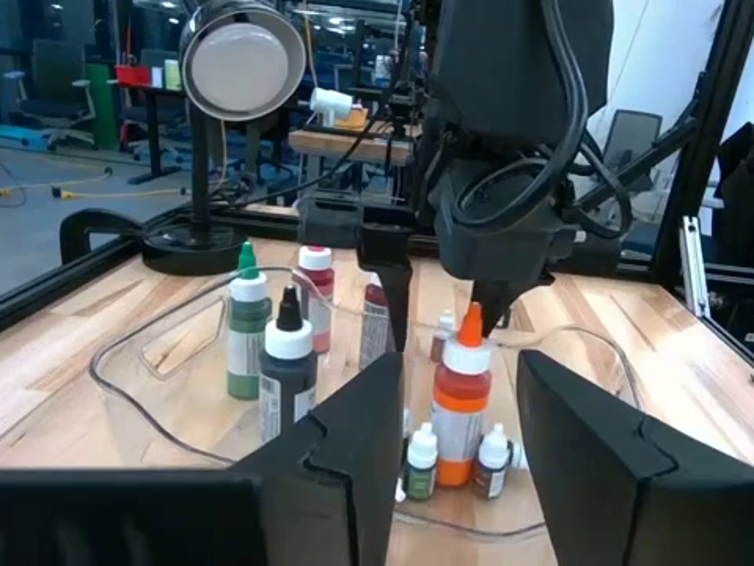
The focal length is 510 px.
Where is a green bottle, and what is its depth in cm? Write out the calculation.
Location: (248, 288)
Edges: (245, 398), (252, 251)
Apparent size = √((252 - 245)² + (398 - 251)²) = 147 px
Real size ≈ 11.5 cm
Distance = focal length · real size / apparent size = 510 · 11.5 / 147 = 39.9 cm
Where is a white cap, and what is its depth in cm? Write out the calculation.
Location: (494, 453)
Edges: (494, 425), (494, 469)
Apparent size = 469 - 425 = 44 px
Real size ≈ 2.8 cm
Distance = focal length · real size / apparent size = 510 · 2.8 / 44 = 32.5 cm
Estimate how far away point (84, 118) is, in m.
4.124
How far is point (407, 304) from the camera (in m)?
0.301
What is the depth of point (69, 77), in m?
3.998
